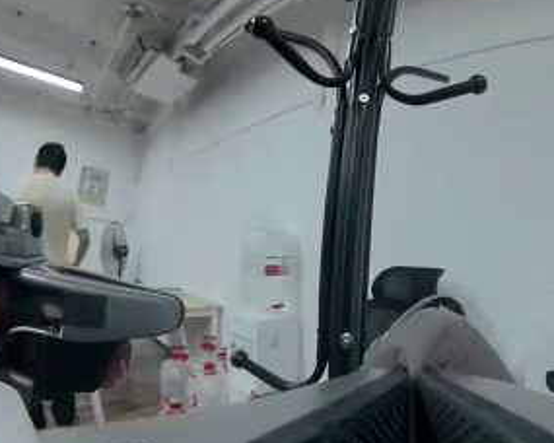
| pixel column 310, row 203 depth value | 71.2in. |
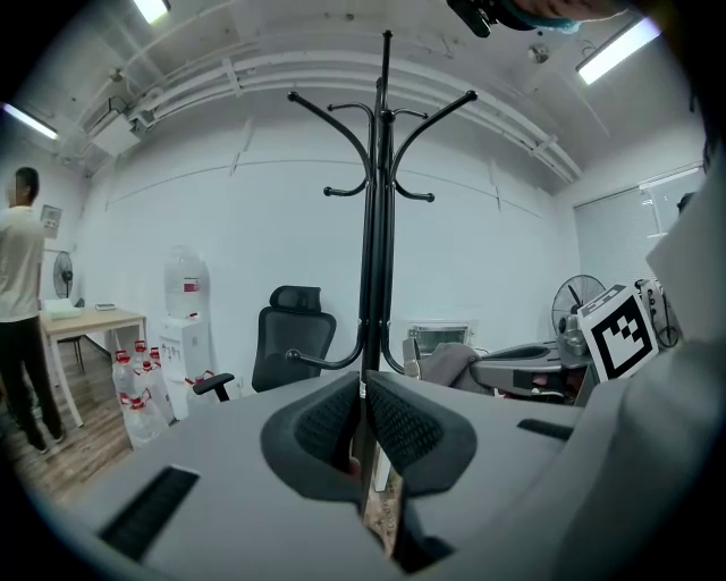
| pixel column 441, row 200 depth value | 52.8in. |
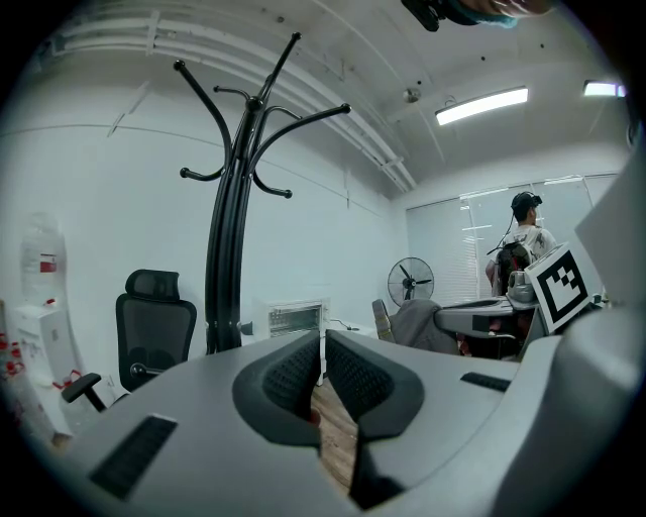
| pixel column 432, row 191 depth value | 90.4in. |
